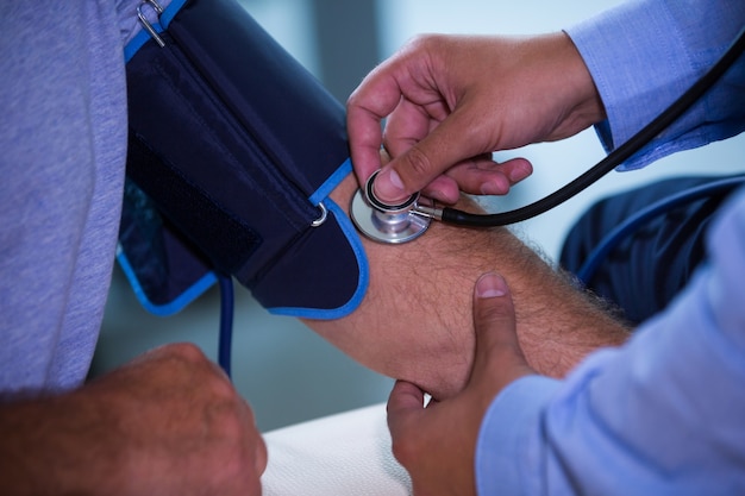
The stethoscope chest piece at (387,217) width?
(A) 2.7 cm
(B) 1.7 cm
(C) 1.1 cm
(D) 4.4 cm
(D) 4.4 cm
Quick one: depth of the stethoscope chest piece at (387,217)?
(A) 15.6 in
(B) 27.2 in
(B) 27.2 in
